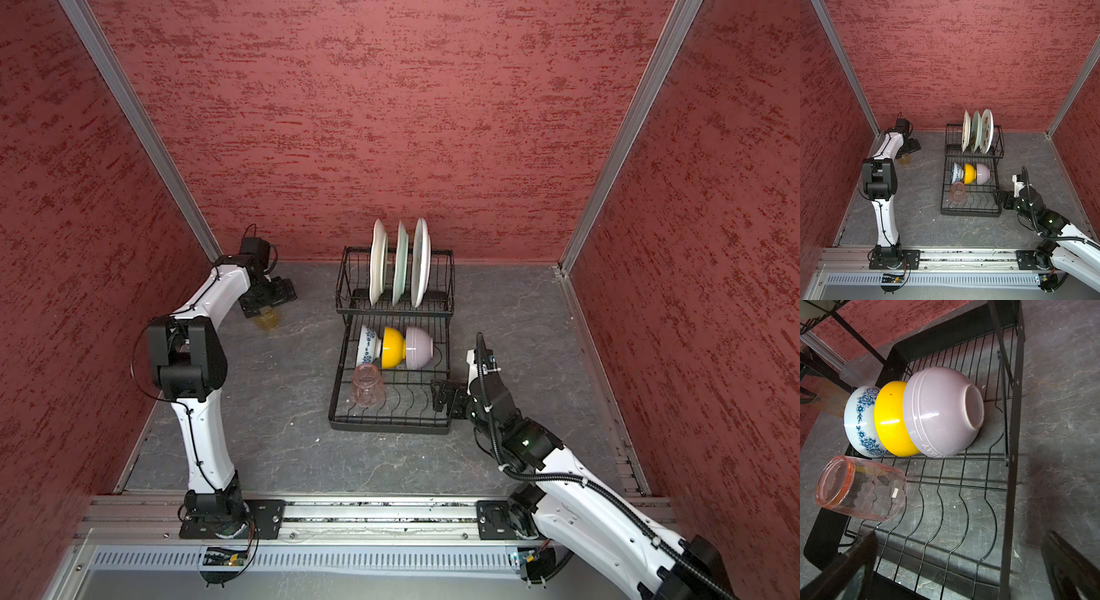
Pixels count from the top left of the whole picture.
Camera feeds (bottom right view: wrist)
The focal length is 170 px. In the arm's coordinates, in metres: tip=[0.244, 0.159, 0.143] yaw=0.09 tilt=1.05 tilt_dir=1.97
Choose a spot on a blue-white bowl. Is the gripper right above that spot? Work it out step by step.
Blue-white bowl: at (861, 422)
Going straight down, the gripper lands at: (1009, 543)
Offset right in the image ≈ -0.165 m
Offset up in the image ≈ 0.147 m
Image right, in the arm's axes = (cos(yaw), sin(yaw)) = (cos(0.09), sin(0.09)) = (0.996, 0.090)
Image up, in the arm's axes = (-sin(yaw), cos(yaw)) = (-0.090, 0.996)
Move = offset right · image right + offset up · image up = -0.165 · (0.996, 0.090) + 0.147 · (-0.090, 0.996) = (-0.178, 0.132) m
Goal = tip + move = (0.244, 0.159) + (-0.178, 0.132) = (0.066, 0.291) m
Distance to move = √((-0.178)² + 0.132²) = 0.222 m
Lined up (within 0.02 m)? 0.222 ≥ 0.02, so no
